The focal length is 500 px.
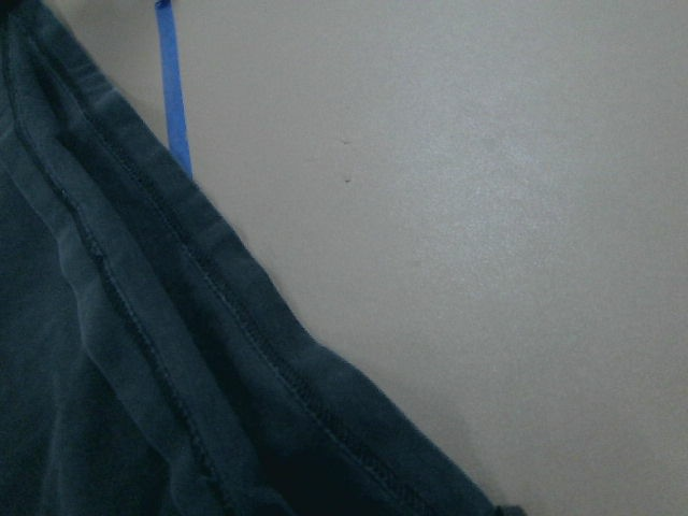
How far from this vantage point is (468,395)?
0.17m

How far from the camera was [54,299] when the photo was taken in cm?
21.6

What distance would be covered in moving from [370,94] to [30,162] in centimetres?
17.5

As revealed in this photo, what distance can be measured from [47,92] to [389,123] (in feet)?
0.63

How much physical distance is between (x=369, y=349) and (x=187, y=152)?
135 mm

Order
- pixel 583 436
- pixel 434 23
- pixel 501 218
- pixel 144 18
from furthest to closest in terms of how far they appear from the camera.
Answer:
pixel 144 18 → pixel 434 23 → pixel 501 218 → pixel 583 436

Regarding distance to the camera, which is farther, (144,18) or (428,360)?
(144,18)

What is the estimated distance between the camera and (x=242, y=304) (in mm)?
198

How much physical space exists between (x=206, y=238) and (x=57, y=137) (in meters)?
0.11

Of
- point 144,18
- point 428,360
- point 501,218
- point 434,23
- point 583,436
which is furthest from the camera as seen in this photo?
point 144,18

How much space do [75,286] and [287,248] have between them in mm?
93

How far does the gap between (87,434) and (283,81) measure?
0.596ft

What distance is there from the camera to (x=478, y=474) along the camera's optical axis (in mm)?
159

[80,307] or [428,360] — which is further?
[80,307]

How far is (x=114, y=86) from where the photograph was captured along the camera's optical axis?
268mm

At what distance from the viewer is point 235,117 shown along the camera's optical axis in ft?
0.82

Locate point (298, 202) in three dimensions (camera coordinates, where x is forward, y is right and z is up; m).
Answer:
(0.220, -0.021, 0.024)

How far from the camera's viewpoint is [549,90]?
0.22 metres

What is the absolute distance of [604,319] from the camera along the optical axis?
0.18m

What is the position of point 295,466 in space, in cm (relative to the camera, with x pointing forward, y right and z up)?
(16.7, -1.7, -7.0)

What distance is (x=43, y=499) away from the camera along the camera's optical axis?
0.581 feet

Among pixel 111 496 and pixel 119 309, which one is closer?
pixel 111 496

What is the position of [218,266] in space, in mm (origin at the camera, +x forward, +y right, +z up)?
(209, -53, -4)
